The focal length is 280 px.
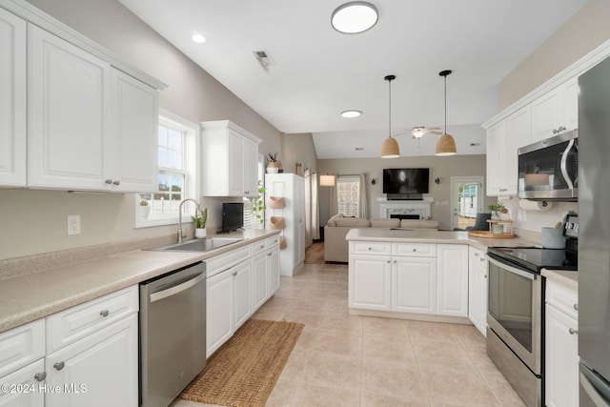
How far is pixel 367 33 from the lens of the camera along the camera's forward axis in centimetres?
245

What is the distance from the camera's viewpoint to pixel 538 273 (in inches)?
65.4

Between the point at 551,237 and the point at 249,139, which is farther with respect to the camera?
the point at 249,139

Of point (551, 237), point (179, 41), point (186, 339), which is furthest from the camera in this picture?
point (179, 41)

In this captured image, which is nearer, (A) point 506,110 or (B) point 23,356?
(B) point 23,356

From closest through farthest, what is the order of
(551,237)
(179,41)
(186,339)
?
(186,339), (551,237), (179,41)

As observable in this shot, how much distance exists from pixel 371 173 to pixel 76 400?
31.2 ft

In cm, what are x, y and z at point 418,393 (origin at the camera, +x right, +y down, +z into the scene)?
(79, 131, 191)

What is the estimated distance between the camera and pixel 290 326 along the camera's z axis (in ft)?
9.57

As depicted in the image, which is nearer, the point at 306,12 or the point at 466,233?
the point at 306,12

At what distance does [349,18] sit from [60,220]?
2.47 m

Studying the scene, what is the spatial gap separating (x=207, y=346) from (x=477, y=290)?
2518mm

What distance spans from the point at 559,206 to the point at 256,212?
392 cm

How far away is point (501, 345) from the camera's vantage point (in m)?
2.09

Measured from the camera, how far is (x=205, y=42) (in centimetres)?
260

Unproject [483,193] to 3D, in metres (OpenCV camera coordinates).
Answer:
(5.92, -0.32, 9.13)

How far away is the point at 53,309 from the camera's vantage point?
3.51 feet

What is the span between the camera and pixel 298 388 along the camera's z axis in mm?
1951

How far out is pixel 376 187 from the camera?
987 centimetres

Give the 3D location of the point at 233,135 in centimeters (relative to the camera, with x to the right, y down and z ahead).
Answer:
(-83, -78, 320)

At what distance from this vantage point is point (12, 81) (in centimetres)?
120

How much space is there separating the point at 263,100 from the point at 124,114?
2510 mm

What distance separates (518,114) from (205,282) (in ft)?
10.2
